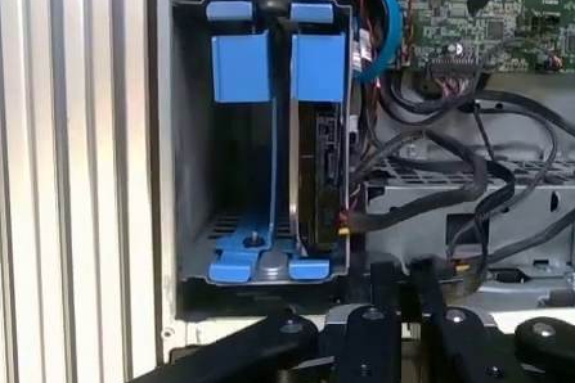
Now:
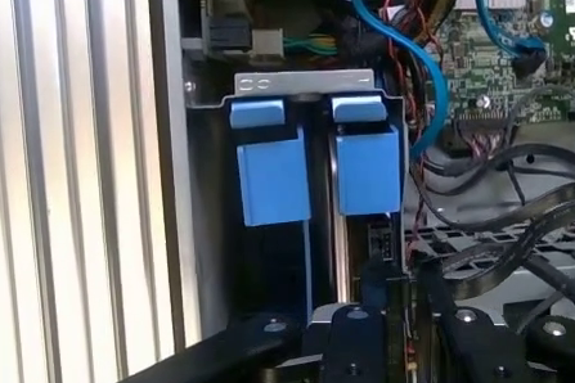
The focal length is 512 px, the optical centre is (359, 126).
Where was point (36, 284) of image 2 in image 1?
[54, 181]
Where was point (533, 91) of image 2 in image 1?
[503, 43]
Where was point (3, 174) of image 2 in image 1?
[31, 83]
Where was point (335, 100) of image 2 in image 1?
[293, 4]
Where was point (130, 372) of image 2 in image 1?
[129, 264]
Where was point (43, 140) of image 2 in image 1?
[66, 56]
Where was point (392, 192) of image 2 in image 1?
[336, 84]
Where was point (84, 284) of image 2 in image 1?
[94, 185]
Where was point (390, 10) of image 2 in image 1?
out of view
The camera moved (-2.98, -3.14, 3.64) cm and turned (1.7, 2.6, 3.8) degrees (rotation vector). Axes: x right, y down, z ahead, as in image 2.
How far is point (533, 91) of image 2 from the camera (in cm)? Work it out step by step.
Match in image 1: (503, 43)
Lens distortion: small
Corrected for the turn = (503, 43) rotated by (-1.7, -2.6, -3.8) degrees = (472, 51)
Parallax in x = 472 − 533 = -61 px
Pixels from centre = 472 − 359 = 113 px
Depth = (focal length × move right − pixels from centre × move ahead) / parallax = (512 × (-2.98) − 113 × 3.64) / (-61) = (-1525.76 − 411.32) / (-61) = -1937.08 / (-61) = 31.8 cm
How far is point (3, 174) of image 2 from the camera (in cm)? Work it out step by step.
Match in image 1: (31, 83)
Lens distortion: small
Corrected for the turn = (31, 83) rotated by (-1.7, -2.6, -3.8) degrees = (-4, 120)
Parallax in y = 120 − 174 = -54 px
Pixels from centre = 120 − 126 = -6 px
Depth = (focal length × move down − pixels from centre × move ahead) / parallax = (512 × (-3.14) − (-6) × 3.64) / (-54) = (-1607.68 − (-21.84)) / (-54) = -1585.84 / (-54) = 29.4 cm
